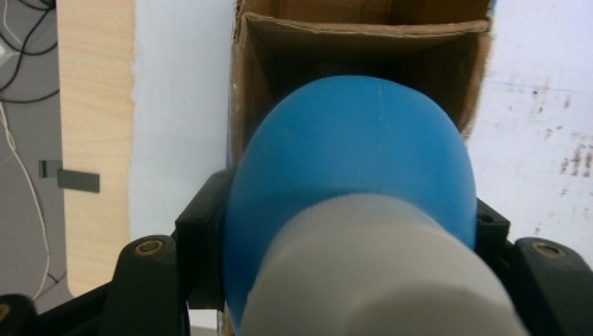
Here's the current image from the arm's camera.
Give a pixel on the blue bottle, and its distance along the optical axis in millimetres.
(354,179), 77 millimeters
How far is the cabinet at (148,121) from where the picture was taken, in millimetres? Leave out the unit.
not in view
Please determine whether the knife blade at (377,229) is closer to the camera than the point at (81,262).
no knife blade in this image
What distance separates the point at (341,175) from the camera, in millimetres? Leave out the unit.
77
How far back from the point at (167,289) is the point at (172,59) along the optical axis, in millimetres? Leave out the unit.
210
